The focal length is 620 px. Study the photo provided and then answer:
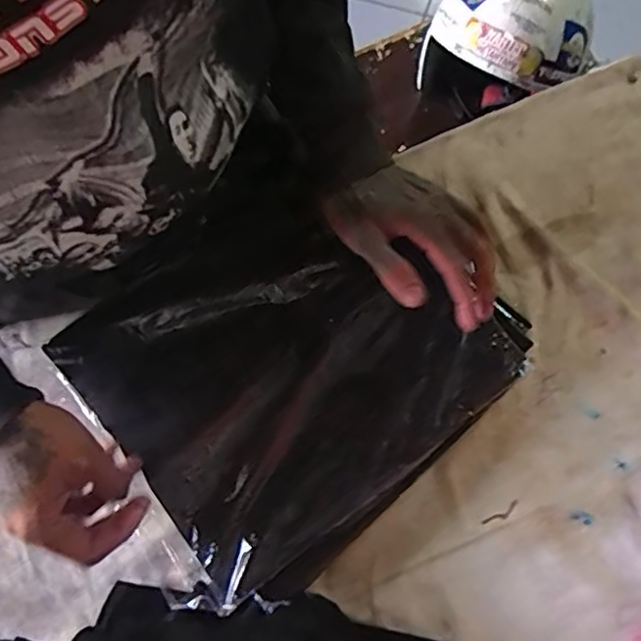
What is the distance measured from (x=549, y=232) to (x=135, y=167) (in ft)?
1.251

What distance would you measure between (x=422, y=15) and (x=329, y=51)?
53.23 inches

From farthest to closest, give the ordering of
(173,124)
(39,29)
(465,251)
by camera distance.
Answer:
(465,251) > (173,124) > (39,29)

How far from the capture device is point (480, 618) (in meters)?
0.503

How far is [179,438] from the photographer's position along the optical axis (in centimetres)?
48.4

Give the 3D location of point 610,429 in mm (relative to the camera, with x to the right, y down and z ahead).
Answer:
(249, 94, 527)

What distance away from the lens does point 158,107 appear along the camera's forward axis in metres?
0.342

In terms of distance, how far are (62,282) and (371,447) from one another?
0.915 feet

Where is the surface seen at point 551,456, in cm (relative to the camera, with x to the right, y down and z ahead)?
(19.8, 11.7, 52.6)

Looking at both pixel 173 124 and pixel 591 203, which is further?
pixel 591 203

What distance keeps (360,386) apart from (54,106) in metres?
0.302

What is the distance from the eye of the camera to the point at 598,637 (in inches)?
19.04

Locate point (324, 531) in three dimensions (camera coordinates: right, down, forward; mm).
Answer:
(3, 162, 471)

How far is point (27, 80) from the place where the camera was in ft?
0.838

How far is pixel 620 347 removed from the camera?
1.774 ft

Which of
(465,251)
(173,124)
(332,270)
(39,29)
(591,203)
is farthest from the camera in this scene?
(591,203)

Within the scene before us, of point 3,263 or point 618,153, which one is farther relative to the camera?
point 618,153

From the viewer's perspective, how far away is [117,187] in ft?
1.165

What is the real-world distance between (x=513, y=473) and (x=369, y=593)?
157 millimetres

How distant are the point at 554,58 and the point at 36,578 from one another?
87.0 centimetres

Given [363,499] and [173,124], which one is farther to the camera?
[363,499]

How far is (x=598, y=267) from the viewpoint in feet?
1.823

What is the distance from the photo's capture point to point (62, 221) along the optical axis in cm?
35.4
